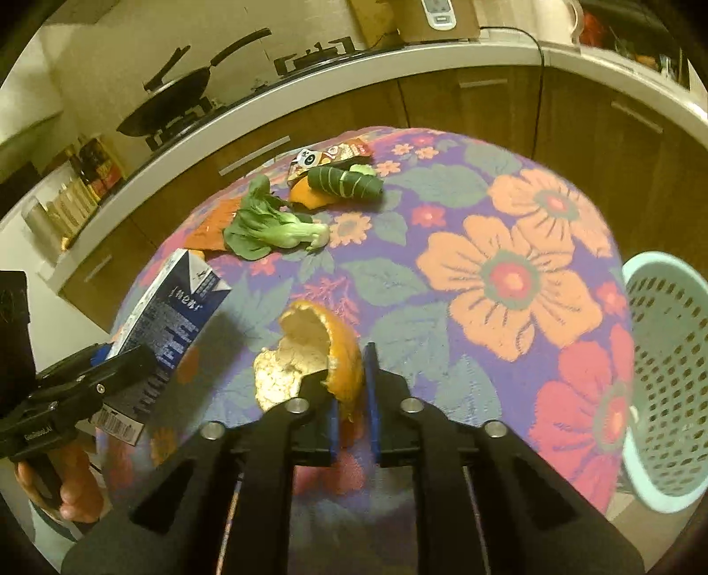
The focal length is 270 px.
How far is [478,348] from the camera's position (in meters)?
0.132

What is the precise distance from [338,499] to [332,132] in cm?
51.5

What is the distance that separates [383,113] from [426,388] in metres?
0.489

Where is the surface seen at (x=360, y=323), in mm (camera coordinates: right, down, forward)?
(4, 22, 166)

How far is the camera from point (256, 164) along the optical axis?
0.436 metres

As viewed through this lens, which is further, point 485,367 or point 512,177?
point 512,177

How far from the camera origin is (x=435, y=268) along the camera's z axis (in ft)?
0.565

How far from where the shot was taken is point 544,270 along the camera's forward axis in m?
0.141

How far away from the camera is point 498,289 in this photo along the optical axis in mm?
147

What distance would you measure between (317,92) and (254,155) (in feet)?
0.518

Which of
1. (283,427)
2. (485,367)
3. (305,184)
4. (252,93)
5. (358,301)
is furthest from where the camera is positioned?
(252,93)

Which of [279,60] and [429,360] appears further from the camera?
[279,60]

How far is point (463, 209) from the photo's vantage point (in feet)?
0.642

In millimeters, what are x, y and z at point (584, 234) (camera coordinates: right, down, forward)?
(170, -39, 144)

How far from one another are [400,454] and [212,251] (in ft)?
0.976

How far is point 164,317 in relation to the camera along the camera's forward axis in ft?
0.413

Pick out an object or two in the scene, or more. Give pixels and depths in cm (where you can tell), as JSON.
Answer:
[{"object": "floral cloth", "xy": [508, 274], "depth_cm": 15.1}, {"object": "pale green perforated basket", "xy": [667, 380]}]

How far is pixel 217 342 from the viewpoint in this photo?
19.6cm
